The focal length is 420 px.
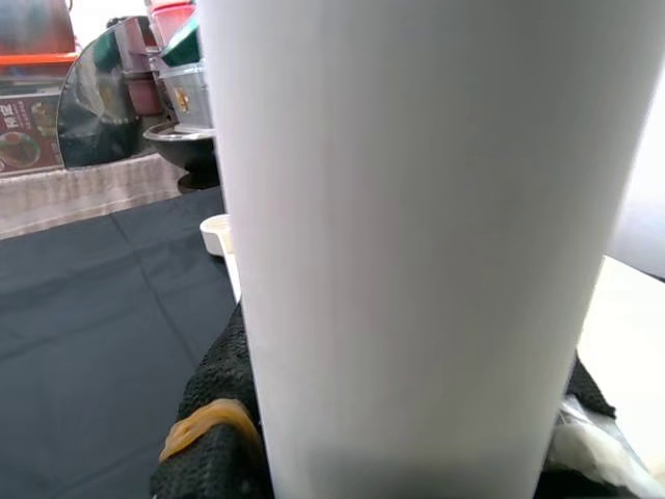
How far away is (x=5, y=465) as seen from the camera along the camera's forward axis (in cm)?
28.2

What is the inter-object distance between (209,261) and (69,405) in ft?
0.745

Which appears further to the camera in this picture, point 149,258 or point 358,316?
point 149,258

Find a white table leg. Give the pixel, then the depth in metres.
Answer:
[416, 238], 0.055 metres

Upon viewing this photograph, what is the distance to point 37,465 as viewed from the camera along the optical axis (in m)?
0.280

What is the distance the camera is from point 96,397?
1.086 ft

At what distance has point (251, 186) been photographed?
0.064 metres

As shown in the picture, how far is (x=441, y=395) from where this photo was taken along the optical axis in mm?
64

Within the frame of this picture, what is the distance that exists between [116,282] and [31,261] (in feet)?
0.542

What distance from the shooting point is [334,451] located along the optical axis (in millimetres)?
60

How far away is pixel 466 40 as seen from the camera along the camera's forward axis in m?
0.050

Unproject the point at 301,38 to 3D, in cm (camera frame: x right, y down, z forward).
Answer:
(-0.4, -2.5, 5.2)

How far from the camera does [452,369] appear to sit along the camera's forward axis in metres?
0.062

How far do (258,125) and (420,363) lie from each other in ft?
0.137

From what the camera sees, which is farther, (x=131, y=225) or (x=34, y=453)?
(x=131, y=225)

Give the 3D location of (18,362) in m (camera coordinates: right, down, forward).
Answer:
(-0.285, 0.108, 0.375)

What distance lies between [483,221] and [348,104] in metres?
0.023

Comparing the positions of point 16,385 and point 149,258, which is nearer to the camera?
point 16,385
